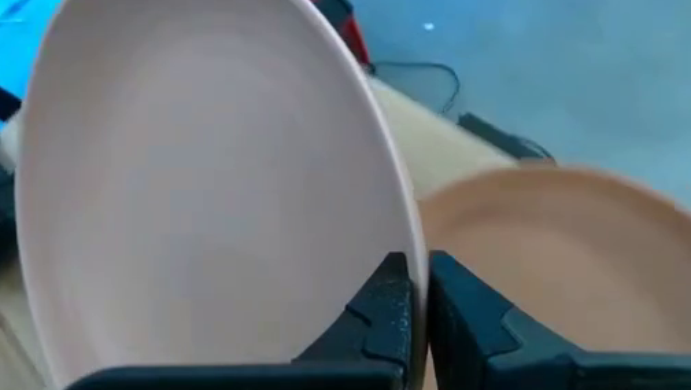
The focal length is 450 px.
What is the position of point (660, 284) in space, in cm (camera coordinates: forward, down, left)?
(19.5, 4.2, -14.6)

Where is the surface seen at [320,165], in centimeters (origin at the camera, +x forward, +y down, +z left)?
(14.0, -0.9, 0.8)

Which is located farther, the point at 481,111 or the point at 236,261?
the point at 481,111

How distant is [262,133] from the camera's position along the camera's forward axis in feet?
0.514

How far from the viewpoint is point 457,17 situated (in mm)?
1580

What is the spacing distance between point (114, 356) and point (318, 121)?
13.8cm

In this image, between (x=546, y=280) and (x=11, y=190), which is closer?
(x=546, y=280)

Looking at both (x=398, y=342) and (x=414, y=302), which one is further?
(x=414, y=302)

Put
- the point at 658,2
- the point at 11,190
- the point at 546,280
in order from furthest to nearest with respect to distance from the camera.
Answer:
the point at 658,2
the point at 11,190
the point at 546,280

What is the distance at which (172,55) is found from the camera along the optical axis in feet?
0.560

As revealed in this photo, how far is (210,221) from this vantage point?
17.9 centimetres

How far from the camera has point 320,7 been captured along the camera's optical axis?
3.993 ft

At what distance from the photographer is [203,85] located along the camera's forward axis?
16.9 centimetres

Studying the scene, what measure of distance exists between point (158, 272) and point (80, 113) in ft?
0.239

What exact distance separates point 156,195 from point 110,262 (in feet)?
0.131

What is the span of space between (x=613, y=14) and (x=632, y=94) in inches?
12.34

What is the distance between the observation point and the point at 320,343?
63 millimetres

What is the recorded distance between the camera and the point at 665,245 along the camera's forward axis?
0.641ft

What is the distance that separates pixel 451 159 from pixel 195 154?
0.522 ft

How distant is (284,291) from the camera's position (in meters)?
0.159

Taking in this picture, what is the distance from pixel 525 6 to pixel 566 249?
1555mm

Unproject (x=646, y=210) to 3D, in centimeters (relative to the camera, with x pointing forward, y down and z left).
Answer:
(20.0, 0.7, -14.2)

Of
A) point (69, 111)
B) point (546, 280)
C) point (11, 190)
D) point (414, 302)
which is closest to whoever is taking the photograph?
point (414, 302)
